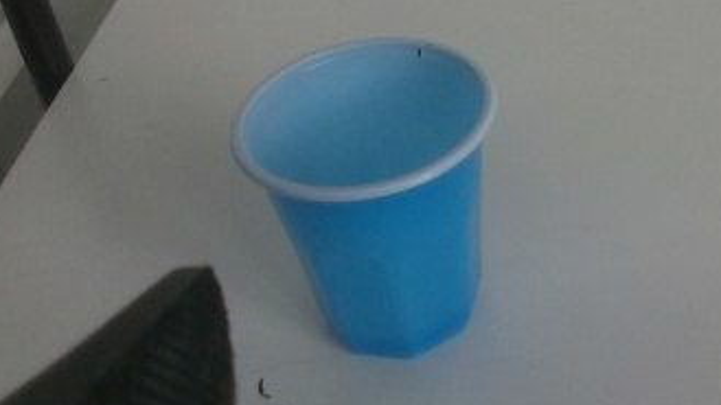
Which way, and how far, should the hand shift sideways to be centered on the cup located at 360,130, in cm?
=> left: 5.2
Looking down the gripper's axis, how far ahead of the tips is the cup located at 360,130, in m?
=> 0.197
